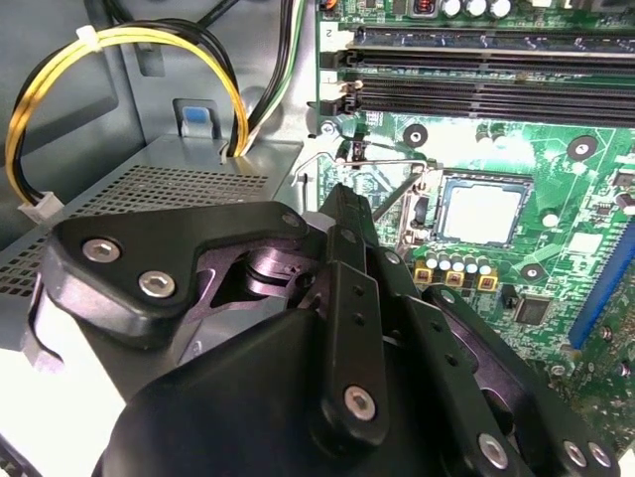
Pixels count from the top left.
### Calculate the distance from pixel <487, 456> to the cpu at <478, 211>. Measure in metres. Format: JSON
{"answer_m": 0.156}

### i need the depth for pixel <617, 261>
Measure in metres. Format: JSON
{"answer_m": 0.200}

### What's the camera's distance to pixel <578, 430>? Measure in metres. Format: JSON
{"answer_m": 0.086}

